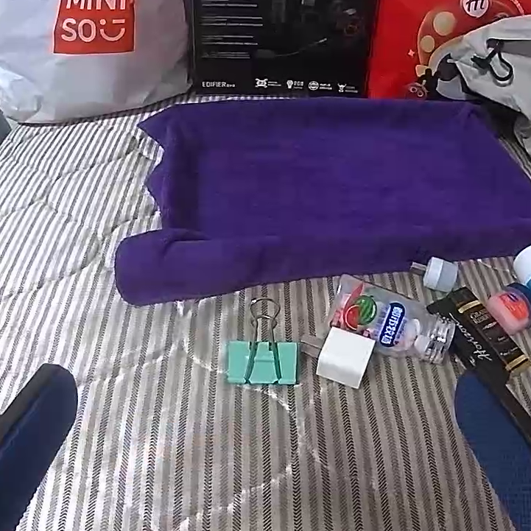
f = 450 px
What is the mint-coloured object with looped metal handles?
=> It is a binder clip.
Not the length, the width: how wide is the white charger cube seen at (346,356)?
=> 29 millimeters
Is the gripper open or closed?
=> It is open.
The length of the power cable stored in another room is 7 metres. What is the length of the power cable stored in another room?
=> The power cable stored in another room is 7 metres long.
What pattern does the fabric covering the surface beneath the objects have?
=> Narrow stripes.
